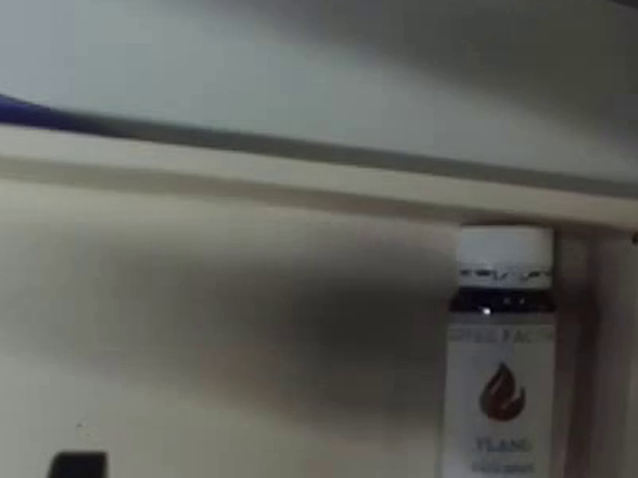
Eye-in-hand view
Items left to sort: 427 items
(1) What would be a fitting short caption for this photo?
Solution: Small bottle on a shelf
(2) Can you tell how far the spot at pixel [435, 3] is from the camera (cm)? Just the number.
Solution: 28.6
(3) How far is the spot at pixel [295, 235] located from the spot at pixel [155, 90] (cm)? Just the number.
Solution: 4.6
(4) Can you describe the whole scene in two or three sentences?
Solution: A bottle with a white cap and a pale label bearing a reddish flame-like drop stands at the right side of a pale shelf compartment. A light shelf board runs across above it, with a bit of something blue at the left edge. The image is slightly blurry, and a small dark object pokes up at the bottom left.
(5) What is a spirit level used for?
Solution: A spirit level is used to check whether a surface is perfectly horizontal or vertical.
(6) Can you estimate how far the small white-labelled bottle seen at [501, 429] is from the spot at pixel [438, 135] (cm)? Just the number.
Solution: 7.1
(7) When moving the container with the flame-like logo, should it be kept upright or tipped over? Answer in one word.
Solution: Upright
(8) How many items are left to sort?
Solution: There are 427 items left to sort.
(9) How much distance lies between the spot at pixel [514, 122] and the spot at pixel [85, 26], point to point (cm)? Just the number.
Solution: 10.3
